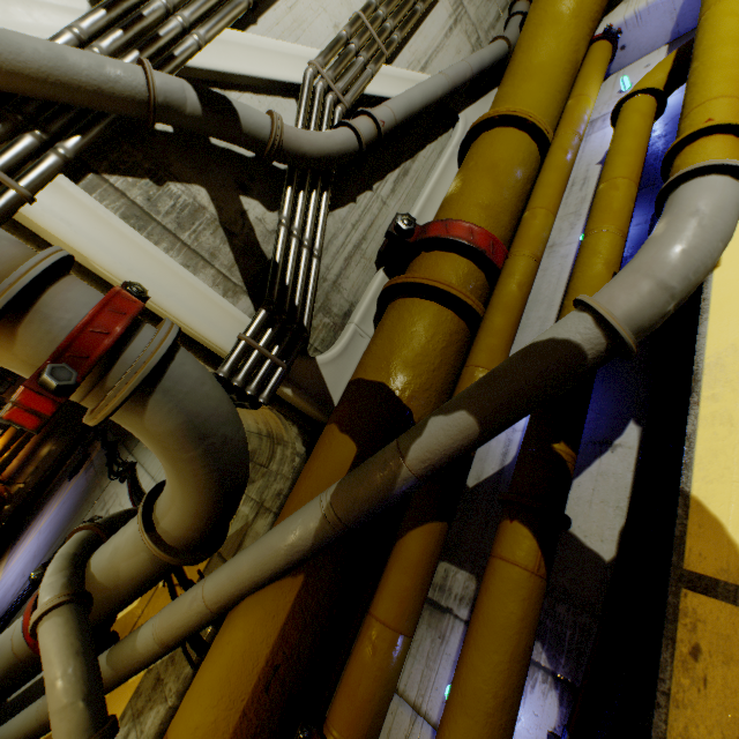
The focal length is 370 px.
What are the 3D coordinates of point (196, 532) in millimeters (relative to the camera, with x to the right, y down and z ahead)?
(-1119, 1059, 2395)

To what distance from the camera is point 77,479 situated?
9742mm

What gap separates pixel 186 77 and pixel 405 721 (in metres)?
4.01

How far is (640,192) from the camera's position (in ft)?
9.27

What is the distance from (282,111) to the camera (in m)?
2.90

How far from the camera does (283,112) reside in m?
2.91

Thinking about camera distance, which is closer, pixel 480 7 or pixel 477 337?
pixel 477 337

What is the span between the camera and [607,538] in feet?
5.65

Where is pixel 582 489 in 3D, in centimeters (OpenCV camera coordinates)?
(110, 62, 191)

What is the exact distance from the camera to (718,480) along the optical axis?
1230mm

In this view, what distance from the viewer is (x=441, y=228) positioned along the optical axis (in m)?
2.95

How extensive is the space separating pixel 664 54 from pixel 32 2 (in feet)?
16.8

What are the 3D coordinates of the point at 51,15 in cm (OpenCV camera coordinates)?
(-169, -188, 196)

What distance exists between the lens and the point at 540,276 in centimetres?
303

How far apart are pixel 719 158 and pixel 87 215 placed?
3.01 m

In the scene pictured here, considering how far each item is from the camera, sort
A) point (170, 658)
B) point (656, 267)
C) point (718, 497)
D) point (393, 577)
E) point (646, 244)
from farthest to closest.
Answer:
1. point (170, 658)
2. point (393, 577)
3. point (646, 244)
4. point (656, 267)
5. point (718, 497)

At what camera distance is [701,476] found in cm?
127

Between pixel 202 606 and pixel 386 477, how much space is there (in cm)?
141

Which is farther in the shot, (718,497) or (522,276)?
(522,276)

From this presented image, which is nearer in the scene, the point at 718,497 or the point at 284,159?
the point at 718,497

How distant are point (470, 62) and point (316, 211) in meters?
2.64

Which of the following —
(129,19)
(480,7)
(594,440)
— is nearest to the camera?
(594,440)

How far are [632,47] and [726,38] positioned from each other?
281cm
